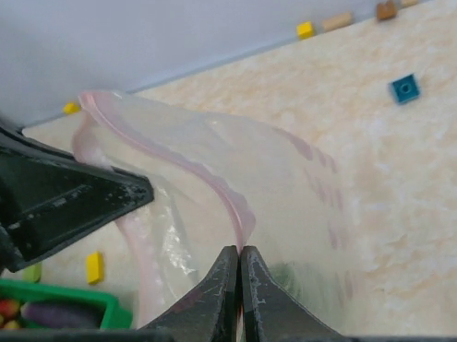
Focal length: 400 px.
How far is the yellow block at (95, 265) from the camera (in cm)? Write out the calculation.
Physical size ≈ 5.0 cm
Edge pixels: (95, 253), (95, 283)
Apparent size = 283 - 253 = 30 px
Depth = focal length * physical size / apparent size = 400 * 5.0 / 30 = 66.7 cm
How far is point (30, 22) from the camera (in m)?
0.732
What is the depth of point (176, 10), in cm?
70.0
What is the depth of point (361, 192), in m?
0.526
